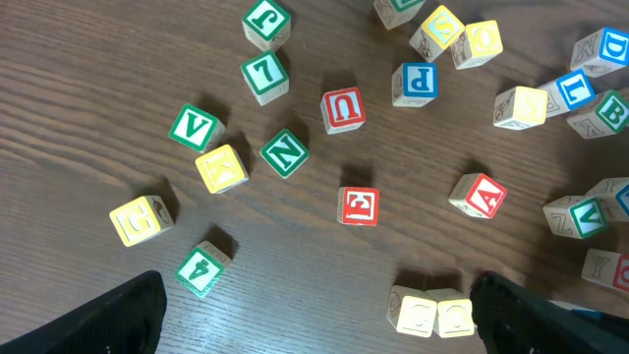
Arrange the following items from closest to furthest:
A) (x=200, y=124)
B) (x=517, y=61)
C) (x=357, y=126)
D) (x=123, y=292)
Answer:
(x=123, y=292), (x=200, y=124), (x=357, y=126), (x=517, y=61)

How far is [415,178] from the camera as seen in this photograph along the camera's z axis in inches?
11.64

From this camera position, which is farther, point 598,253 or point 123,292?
point 598,253

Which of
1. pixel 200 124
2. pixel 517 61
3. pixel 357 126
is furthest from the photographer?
pixel 517 61

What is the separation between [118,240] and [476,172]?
1.072 feet

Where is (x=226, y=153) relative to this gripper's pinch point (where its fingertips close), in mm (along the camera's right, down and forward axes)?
(-70, -52, 157)

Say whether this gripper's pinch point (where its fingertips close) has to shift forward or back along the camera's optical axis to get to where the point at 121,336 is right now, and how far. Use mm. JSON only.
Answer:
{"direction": "back", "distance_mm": 19}

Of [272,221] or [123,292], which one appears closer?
[123,292]

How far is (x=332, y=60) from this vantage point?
0.967 feet

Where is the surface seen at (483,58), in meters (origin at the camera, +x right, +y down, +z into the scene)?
(0.148, -0.106, 0.282)

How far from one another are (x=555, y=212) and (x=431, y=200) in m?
0.114

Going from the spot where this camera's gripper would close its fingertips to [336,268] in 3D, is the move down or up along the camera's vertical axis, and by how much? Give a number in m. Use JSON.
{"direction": "down", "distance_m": 0.048}

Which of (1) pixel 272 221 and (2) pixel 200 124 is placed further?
(1) pixel 272 221

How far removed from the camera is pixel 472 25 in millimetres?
276

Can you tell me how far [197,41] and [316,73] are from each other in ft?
0.365

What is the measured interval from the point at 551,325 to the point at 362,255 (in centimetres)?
22.6

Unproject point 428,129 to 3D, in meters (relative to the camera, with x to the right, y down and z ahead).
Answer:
(0.105, -0.045, 0.299)

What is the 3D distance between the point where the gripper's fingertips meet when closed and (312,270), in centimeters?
19.4

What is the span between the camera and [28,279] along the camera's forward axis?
0.861 feet

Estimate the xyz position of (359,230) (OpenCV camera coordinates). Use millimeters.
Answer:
(38, 48, 289)

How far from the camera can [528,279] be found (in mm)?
300

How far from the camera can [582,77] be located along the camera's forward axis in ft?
0.928

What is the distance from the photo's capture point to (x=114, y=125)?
0.275 meters

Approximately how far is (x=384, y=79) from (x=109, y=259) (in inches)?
11.43

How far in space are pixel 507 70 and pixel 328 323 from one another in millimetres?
294

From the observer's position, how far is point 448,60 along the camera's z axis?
30.5 centimetres

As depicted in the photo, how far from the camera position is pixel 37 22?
27.5 cm
